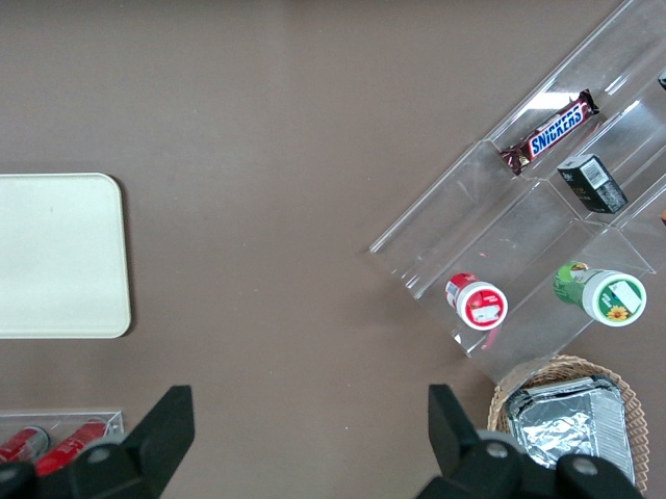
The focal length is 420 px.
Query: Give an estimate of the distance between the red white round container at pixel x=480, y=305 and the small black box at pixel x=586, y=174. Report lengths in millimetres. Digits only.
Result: 195
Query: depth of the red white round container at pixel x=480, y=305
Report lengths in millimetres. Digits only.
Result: 419
